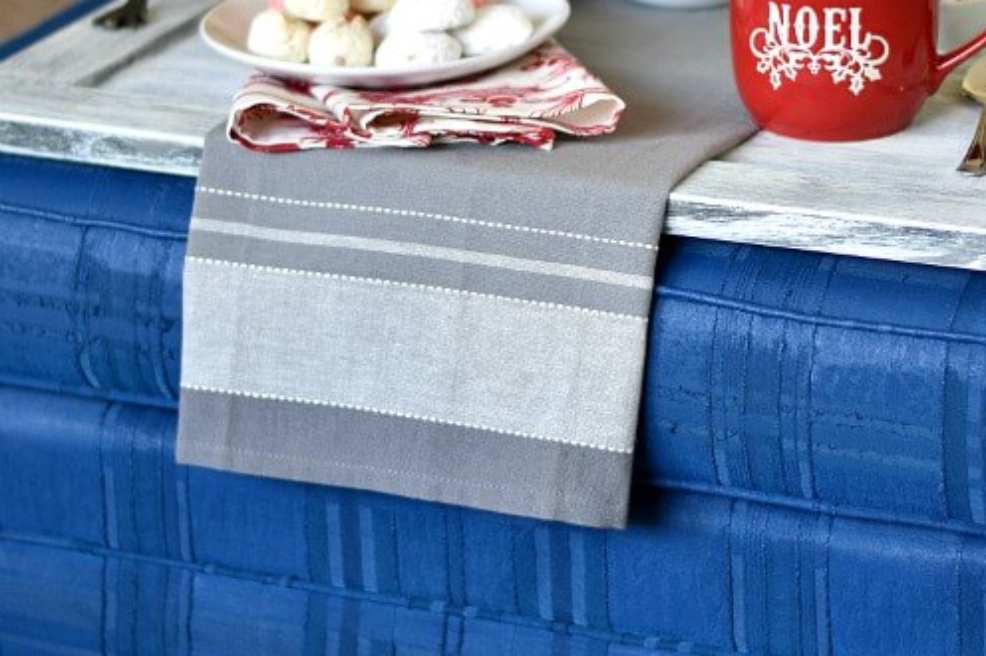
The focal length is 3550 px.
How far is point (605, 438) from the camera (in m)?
1.601
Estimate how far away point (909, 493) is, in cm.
157.4
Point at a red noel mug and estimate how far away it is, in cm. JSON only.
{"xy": [845, 34], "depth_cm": 165.6}
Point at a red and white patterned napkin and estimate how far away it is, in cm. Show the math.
Pixel: (428, 110)
Opposite edges: (229, 122), (623, 102)
Size in the image = √((623 - 229)² + (122 - 102)²) = 395 px
True size ≈ 18.6 cm
Distance from the camera = focal length × true size / size in the image = 3550 × 18.6 / 395 = 167.2 cm
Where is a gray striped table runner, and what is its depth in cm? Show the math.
Pixel: (454, 293)
Opposite edges: (179, 452), (748, 122)
Size in the image = √((748 - 179)² + (452 - 122)²) = 658 px
True size ≈ 30.1 cm
Distance from the camera = focal length × true size / size in the image = 3550 × 30.1 / 658 = 162.4 cm
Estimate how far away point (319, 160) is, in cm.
165.5
